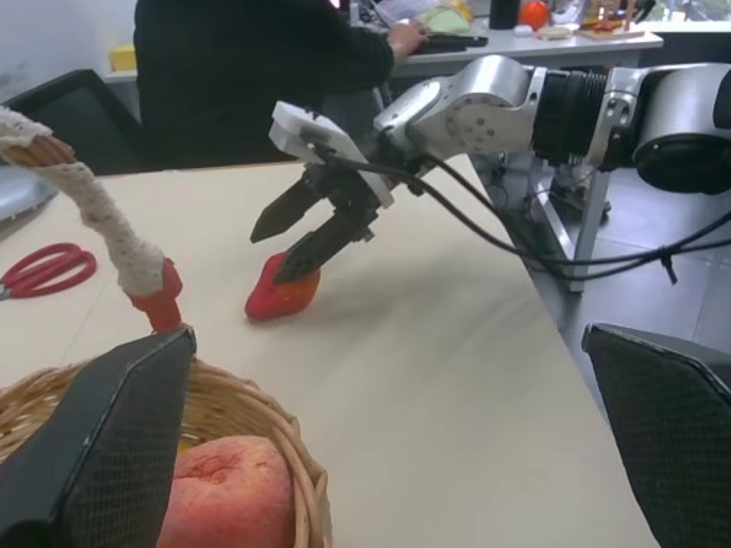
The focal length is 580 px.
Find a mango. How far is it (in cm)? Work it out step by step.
Pixel: (283, 289)
Edge pixels: (258, 280), (308, 305)
Size in the image = √((308 − 258)² + (305 − 280)²) = 56 px
Actual size ≈ 4.7 cm
Depth = focal length × actual size ÷ size in the image = 580 × 4.7 ÷ 56 = 48.7 cm
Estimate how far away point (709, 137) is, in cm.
33.3
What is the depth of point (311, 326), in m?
0.474
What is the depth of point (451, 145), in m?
0.425
